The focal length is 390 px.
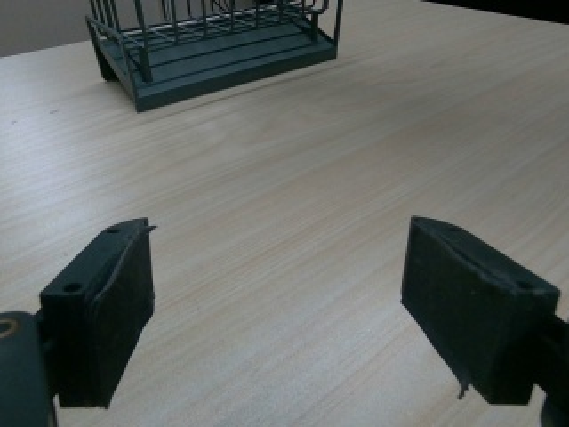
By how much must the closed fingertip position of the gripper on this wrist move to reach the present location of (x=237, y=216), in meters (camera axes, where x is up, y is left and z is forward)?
(0.006, 0.026, 0.104)

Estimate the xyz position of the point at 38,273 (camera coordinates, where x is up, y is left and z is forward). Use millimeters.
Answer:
(-29, 120, 176)

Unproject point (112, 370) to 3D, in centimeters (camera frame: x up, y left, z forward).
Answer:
(-3.0, 3.3, 7.1)

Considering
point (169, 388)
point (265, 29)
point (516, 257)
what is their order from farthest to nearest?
point (265, 29) > point (516, 257) > point (169, 388)

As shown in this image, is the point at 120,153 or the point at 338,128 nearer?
the point at 120,153

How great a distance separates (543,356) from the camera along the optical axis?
0.07 meters

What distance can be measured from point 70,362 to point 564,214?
0.26 m

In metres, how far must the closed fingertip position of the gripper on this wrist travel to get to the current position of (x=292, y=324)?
0.06

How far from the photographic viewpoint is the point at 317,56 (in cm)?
41.4

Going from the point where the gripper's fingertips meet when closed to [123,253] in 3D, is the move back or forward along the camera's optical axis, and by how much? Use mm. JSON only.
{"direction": "back", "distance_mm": 37}

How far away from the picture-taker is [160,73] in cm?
33.2

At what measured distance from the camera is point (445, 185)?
0.820ft

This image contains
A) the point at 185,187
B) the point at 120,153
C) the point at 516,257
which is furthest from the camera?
the point at 120,153

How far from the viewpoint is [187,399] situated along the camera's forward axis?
136mm

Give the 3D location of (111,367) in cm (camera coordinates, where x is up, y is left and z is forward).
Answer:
(-2.9, 3.3, 7.0)

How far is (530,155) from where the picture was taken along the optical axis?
0.28 m

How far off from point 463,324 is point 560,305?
0.13m

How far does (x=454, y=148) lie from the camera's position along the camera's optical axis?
0.943 feet

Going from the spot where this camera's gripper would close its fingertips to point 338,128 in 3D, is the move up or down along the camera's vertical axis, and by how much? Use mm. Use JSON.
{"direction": "up", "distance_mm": 73}

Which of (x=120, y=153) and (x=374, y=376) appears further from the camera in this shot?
(x=120, y=153)

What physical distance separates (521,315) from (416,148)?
230 millimetres

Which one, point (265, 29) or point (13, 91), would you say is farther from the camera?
point (265, 29)

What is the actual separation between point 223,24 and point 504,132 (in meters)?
0.29

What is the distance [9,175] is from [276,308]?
0.20m

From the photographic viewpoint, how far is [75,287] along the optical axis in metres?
0.07

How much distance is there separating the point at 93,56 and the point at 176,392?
16.68 inches

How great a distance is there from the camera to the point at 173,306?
167mm
